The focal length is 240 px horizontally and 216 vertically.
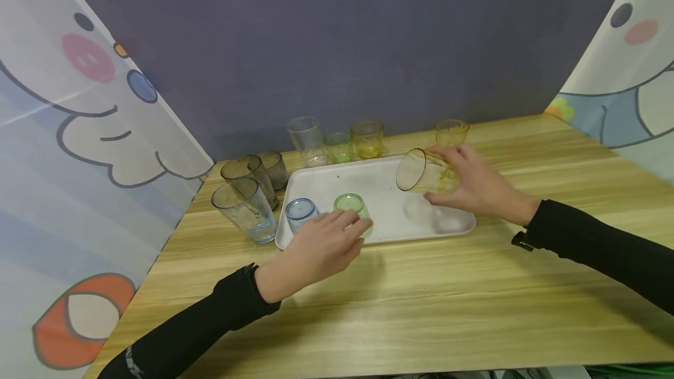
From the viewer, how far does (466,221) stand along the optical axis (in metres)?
0.437

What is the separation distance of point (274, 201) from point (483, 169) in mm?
416

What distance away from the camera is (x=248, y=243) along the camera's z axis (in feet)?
1.609

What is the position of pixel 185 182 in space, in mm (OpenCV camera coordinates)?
(-400, -19, 618)

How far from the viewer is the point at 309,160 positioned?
637mm

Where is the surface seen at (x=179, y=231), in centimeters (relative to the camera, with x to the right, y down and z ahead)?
(-37.5, 10.9, 55.9)

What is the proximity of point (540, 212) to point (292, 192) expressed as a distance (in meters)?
0.461

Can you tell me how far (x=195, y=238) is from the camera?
0.527 metres

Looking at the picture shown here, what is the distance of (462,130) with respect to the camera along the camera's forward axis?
554 mm

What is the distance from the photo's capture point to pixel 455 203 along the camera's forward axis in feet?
1.156

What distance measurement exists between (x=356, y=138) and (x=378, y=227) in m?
0.268

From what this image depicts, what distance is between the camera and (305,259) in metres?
0.286

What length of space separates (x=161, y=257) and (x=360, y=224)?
45.8 cm

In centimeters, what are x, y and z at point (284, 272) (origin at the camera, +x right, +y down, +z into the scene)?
(-6.5, 11.0, 28.2)

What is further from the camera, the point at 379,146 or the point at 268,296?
the point at 379,146

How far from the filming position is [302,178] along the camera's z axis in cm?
60.9

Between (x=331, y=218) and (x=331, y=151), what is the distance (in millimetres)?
335

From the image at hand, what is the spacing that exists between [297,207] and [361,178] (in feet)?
0.638

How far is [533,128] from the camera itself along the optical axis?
61.9 cm
